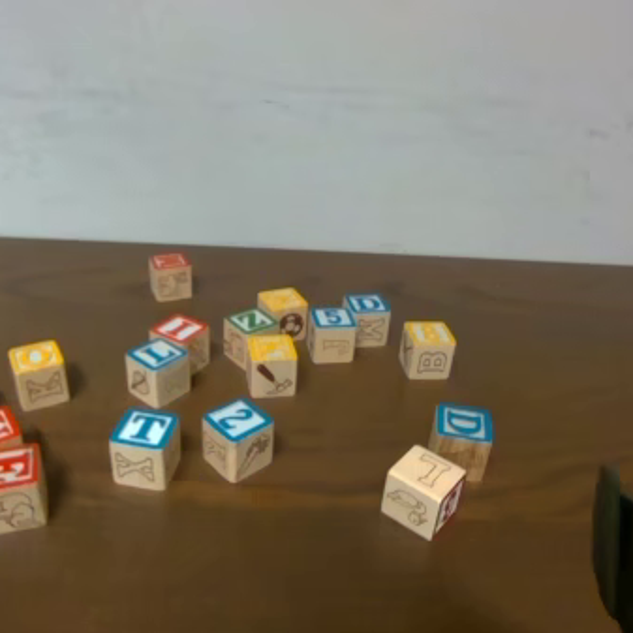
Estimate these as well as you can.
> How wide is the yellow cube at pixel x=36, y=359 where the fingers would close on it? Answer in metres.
About 0.029 metres.
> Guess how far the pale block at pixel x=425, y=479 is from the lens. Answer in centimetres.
About 30.6 centimetres.
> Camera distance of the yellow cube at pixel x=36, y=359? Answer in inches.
About 14.9 inches.
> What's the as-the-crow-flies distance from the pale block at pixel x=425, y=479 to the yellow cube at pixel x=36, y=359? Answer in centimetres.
About 24.3 centimetres.
